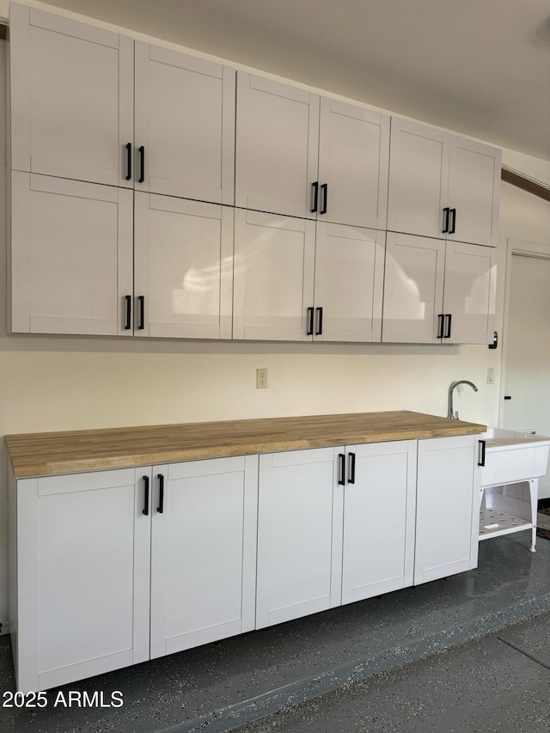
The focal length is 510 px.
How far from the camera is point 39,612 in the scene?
1.74m

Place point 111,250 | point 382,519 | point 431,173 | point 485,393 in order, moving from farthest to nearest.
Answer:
1. point 485,393
2. point 431,173
3. point 382,519
4. point 111,250

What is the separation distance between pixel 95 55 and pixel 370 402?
7.51 ft

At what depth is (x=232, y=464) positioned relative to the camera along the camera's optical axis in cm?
208

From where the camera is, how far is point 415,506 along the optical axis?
2.57 meters

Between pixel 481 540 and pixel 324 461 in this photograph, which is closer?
pixel 324 461

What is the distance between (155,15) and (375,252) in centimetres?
152

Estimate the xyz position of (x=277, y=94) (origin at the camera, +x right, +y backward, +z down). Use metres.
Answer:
(0.01, -2.42, -1.28)

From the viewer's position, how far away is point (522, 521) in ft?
10.5

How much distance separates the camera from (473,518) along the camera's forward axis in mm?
2799

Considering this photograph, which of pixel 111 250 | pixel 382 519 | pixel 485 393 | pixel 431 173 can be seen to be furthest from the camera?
pixel 485 393

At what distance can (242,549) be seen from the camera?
211cm

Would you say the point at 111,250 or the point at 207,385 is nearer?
the point at 111,250

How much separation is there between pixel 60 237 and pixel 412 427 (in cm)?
186

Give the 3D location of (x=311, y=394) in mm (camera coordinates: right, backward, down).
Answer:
(213, -2990, 165)

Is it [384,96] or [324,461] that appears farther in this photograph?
[384,96]

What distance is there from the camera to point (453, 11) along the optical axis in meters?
2.24

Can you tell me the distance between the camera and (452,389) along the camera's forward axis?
3.56m

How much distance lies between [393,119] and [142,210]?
1503 mm

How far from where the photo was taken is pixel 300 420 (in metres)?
2.81

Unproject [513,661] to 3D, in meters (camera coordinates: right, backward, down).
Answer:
(1.06, -2.29, 1.32)

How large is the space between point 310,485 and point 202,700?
901 millimetres

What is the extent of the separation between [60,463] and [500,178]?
10.2 ft
